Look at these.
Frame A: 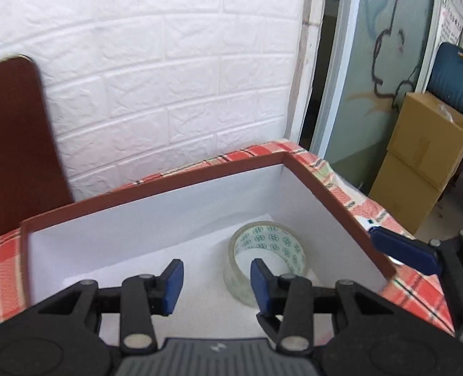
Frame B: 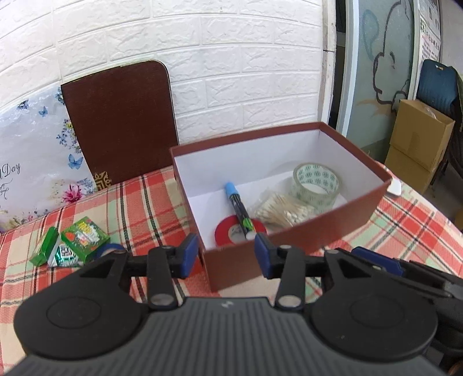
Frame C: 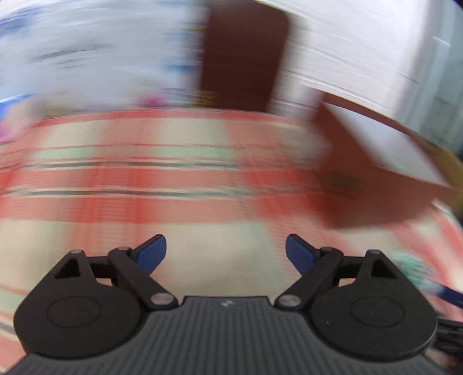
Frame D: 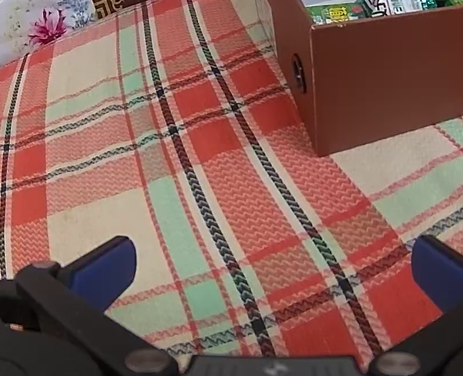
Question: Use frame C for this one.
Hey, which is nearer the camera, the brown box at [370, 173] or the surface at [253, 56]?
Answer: The brown box at [370, 173].

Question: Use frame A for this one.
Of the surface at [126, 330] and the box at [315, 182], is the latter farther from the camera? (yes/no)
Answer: yes

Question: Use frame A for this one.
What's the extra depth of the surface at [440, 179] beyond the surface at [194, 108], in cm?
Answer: It's 39.2 centimeters farther away.

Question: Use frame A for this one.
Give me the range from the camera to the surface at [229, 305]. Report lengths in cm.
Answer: Roughly 26.6 centimeters from the viewpoint.

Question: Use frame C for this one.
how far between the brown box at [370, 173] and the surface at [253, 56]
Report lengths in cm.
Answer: The distance is about 31.3 centimeters.

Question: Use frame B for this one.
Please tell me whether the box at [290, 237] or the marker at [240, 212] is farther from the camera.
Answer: The marker is more distant.

